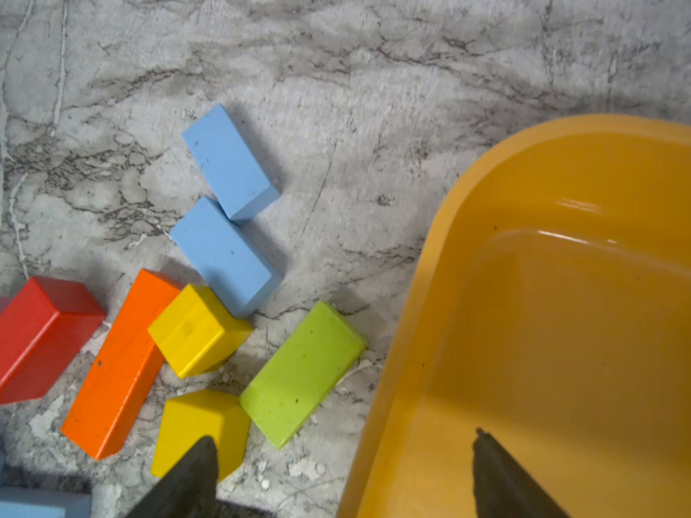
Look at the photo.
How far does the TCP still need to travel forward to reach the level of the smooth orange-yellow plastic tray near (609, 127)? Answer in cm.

Roughly 4.3 cm

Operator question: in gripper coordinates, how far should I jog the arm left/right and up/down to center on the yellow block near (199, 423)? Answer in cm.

6.5 cm to the left; 3.6 cm down

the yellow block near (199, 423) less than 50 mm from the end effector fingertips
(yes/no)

No

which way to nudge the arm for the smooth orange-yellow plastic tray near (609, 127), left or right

Right

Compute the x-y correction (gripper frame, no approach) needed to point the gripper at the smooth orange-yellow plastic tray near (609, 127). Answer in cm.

7.5 cm to the right; 7.7 cm up

